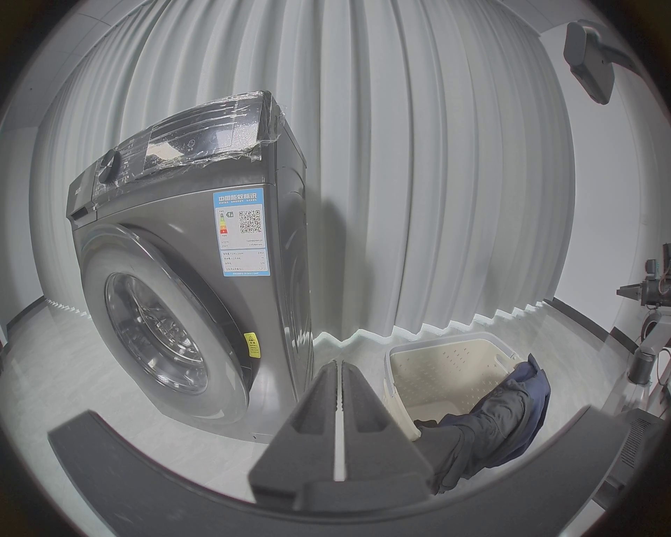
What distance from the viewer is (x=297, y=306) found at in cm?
37.9

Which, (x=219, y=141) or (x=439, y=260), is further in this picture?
(x=439, y=260)

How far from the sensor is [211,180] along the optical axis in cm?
18.3

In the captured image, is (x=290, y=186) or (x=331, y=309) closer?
(x=290, y=186)

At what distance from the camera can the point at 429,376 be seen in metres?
0.499

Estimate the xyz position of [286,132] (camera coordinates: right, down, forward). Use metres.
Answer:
(-0.079, -0.221, 0.249)

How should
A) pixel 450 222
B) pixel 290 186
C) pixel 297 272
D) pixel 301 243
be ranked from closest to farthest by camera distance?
1. pixel 290 186
2. pixel 297 272
3. pixel 301 243
4. pixel 450 222

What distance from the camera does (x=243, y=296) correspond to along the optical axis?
23.9cm

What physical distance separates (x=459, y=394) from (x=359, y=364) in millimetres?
451

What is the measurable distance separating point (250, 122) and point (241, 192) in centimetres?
8.3

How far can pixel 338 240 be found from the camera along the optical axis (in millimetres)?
766

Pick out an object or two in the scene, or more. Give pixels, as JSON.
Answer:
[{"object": "stand", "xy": [642, 366]}]

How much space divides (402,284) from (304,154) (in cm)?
77.3

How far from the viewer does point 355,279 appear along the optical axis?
842 millimetres

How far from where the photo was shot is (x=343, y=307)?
853 millimetres

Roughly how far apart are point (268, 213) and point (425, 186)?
2.571 feet

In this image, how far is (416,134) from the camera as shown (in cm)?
66.6

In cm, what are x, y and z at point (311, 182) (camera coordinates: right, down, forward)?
(-9.7, -34.9, 69.5)
